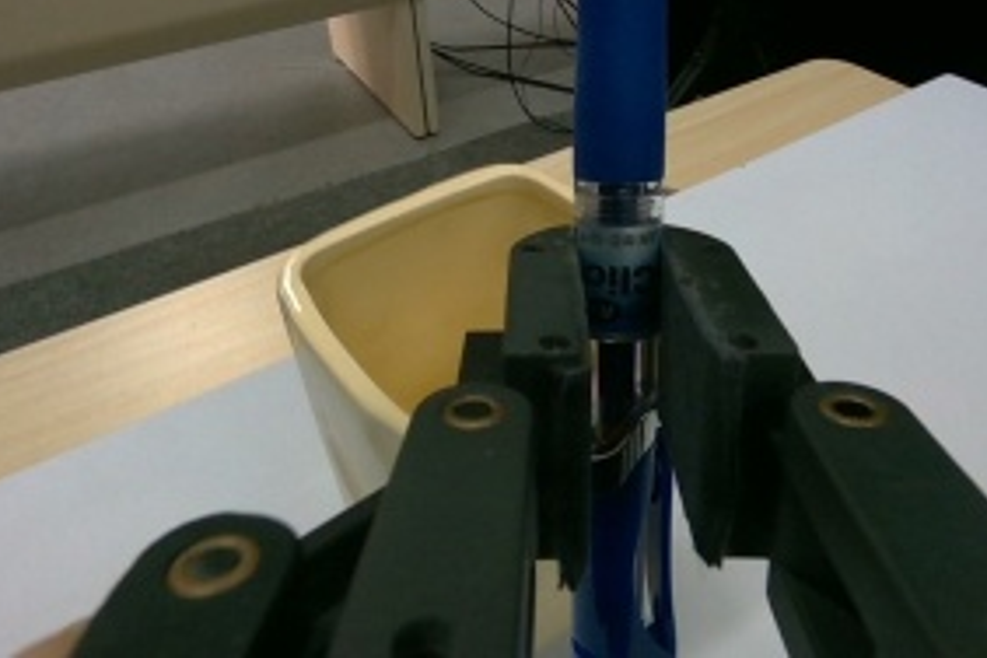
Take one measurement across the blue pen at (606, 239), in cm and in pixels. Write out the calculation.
Actual size ≈ 1.1 cm
Edge pixels: (575, 239), (659, 239)
Size in pixels = 659 − 575 = 84 px
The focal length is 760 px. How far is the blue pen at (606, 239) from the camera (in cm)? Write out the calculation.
Distance = focal length × actual size / size in pixels = 760 × 1.1 / 84 = 10.0 cm
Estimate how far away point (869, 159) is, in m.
0.45
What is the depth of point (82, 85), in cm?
209.9
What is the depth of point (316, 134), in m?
1.89
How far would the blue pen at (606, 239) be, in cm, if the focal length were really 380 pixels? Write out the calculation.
Distance = focal length × actual size / size in pixels = 380 × 1.1 / 84 = 5.0 cm
